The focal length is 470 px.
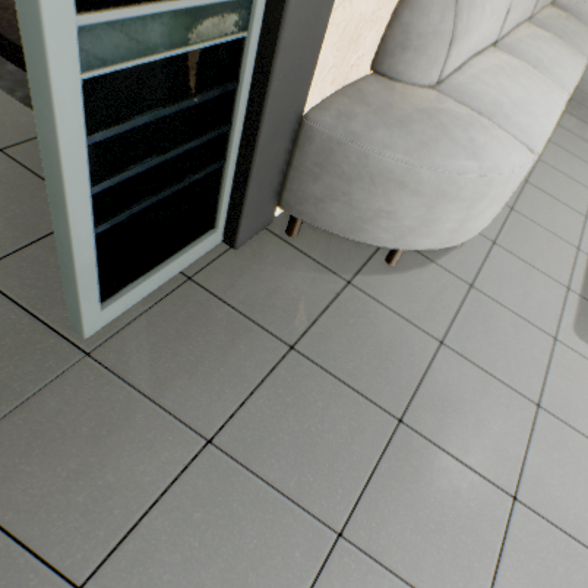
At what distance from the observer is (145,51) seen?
1.20m

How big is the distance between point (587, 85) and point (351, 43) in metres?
5.14

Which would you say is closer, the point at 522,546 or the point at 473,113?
the point at 522,546

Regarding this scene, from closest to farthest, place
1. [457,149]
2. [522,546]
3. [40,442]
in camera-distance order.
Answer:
[40,442], [522,546], [457,149]

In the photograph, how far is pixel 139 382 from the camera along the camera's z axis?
1.57m

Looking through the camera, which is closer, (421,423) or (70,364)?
(70,364)

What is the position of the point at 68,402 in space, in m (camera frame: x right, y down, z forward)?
(-0.68, 0.34, 1.46)

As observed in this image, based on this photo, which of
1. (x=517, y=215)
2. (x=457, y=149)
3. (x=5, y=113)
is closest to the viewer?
(x=457, y=149)

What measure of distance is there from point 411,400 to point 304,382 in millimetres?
438

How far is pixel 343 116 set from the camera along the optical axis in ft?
6.09

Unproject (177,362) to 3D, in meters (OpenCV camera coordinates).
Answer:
(-0.40, 0.24, 1.65)

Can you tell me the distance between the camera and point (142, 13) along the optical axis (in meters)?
1.14

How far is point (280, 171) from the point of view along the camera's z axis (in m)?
2.04

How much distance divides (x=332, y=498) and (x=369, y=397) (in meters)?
0.43

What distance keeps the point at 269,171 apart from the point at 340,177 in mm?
284

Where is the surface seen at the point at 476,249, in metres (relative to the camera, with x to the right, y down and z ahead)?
(1.05, -0.25, 2.62)

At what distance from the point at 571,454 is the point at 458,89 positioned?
180cm

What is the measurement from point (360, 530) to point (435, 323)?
1.04m

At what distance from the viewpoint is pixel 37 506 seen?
125 cm

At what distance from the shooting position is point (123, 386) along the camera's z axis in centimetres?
154

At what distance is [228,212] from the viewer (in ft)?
6.56

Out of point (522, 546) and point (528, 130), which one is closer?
point (522, 546)

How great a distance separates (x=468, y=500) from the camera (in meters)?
1.55
